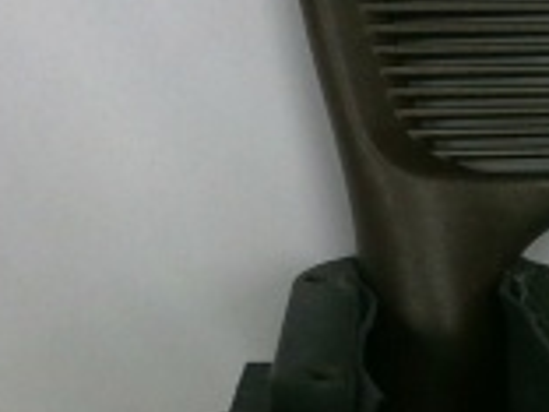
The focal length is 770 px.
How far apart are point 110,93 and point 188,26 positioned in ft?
0.045

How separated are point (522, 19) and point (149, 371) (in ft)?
0.224

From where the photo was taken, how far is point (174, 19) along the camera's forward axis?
108 mm

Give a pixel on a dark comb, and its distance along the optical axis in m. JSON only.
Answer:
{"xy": [452, 209], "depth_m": 0.081}

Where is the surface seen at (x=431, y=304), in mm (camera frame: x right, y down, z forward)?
(17, 11, 83)

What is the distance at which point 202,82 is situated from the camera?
4.25 inches

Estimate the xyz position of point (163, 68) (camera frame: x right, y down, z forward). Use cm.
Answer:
(-1.4, -1.8, 10.8)

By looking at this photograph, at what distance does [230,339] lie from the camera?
10.9 centimetres

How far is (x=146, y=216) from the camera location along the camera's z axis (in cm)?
10.9

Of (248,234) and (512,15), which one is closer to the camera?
(512,15)

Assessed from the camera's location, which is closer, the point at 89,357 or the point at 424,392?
the point at 424,392

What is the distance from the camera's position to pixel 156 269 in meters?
0.109

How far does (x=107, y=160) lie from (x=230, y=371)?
34mm

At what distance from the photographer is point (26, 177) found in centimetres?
11.0

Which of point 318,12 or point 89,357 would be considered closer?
point 318,12

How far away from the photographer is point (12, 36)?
0.110 m

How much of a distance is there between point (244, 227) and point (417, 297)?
0.107ft

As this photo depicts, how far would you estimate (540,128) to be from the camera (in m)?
0.083
